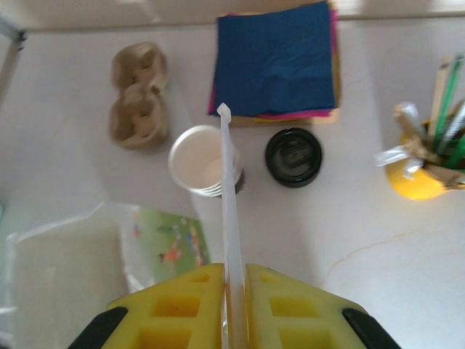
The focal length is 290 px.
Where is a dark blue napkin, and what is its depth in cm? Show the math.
Pixel: (275, 69)
Opposite edges: (217, 62), (330, 56)
Size in pixels = sqrt((330 - 217)**2 + (62 - 56)**2) = 113 px
Real size ~ 19.3 cm
Distance = focal length * real size / size in pixels = 290 * 19.3 / 113 = 49.5 cm
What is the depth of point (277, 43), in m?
0.490
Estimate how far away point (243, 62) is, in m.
0.495
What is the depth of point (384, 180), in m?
0.461
